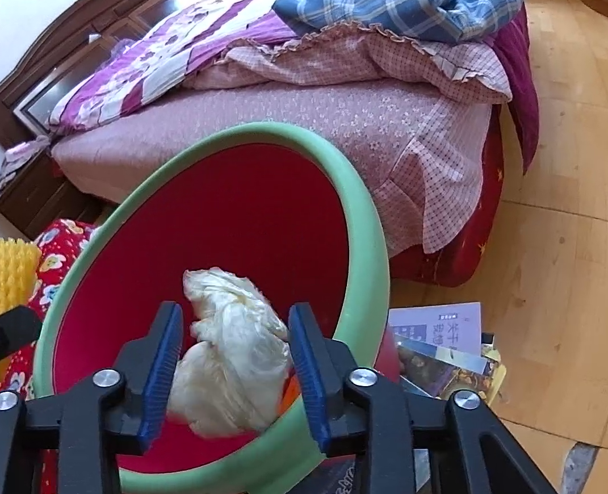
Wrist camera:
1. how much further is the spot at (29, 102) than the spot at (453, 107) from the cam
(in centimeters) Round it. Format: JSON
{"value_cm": 104}
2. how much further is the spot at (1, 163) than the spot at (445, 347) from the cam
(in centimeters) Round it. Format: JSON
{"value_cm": 106}
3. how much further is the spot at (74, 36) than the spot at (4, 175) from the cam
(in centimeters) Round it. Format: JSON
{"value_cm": 23}
